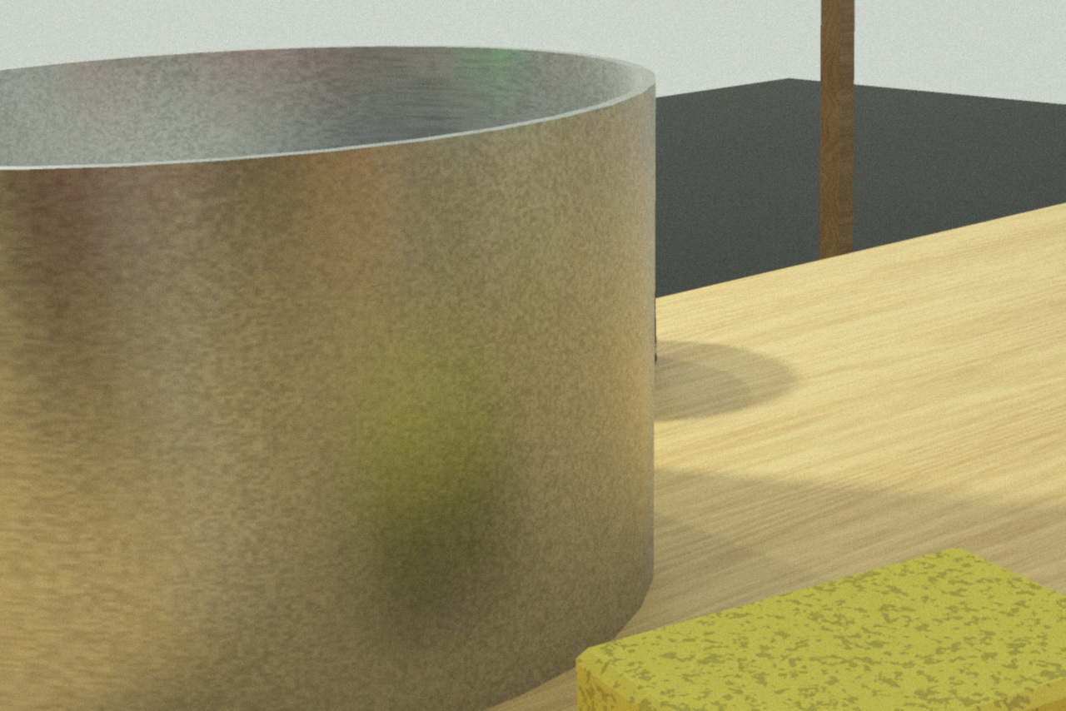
Q1. Please estimate how far the surface at 677,146 lies from the surface at 69,520. Use cm. Reply in plain English.
A1. distance from the surface at 677,146 to the surface at 69,520 is roughly 486.6 cm

Q2. Quick one: the surface at 747,285 nearer the lens than the surface at 431,47?
A2. nope

Q3. is the surface at 67,593 behind the surface at 677,146 depth-wise
A3. nope

Q4. I'd like the distance from the camera to the surface at 95,201. Use cm. Reply in plain English.
A4. The surface at 95,201 appears at a camera distance of 30.1 cm.

Q5. Give me the depth of the surface at 954,592. Use cm. Reply in plain English.
A5. The depth at the surface at 954,592 is 31.3 cm.

Q6. Estimate the camera's range to the surface at 69,520. Use cm. Reply in plain English.
A6. The camera is separated from the surface at 69,520 by 31.9 cm.

